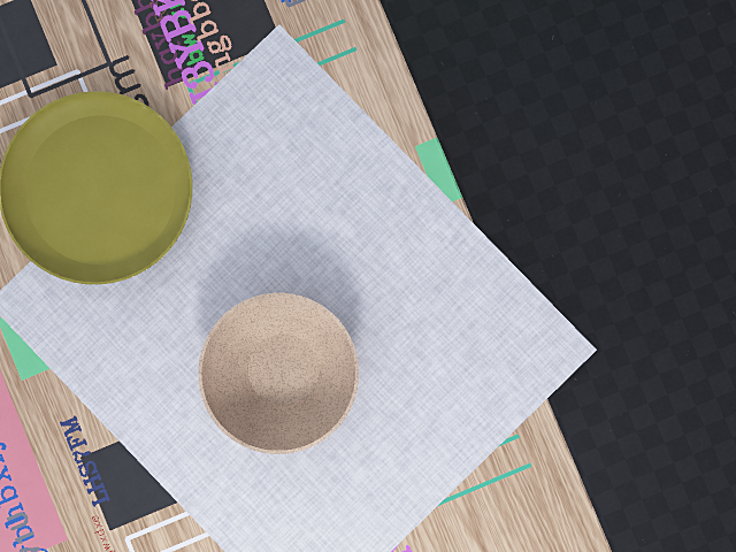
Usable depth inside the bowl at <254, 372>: 0.044 m
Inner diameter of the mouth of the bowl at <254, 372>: 0.126 m
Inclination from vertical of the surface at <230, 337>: 37°
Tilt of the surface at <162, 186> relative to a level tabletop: 0°
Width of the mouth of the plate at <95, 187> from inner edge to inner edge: 0.163 m
